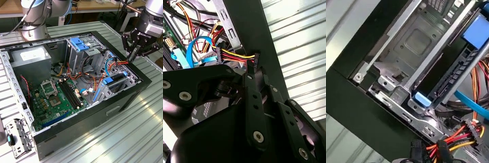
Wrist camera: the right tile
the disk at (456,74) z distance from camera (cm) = 20.1
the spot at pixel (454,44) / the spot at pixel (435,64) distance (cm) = 2.7
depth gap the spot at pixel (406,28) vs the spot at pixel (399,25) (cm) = 16.0
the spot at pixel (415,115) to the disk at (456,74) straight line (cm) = 5.6
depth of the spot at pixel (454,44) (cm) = 19.3
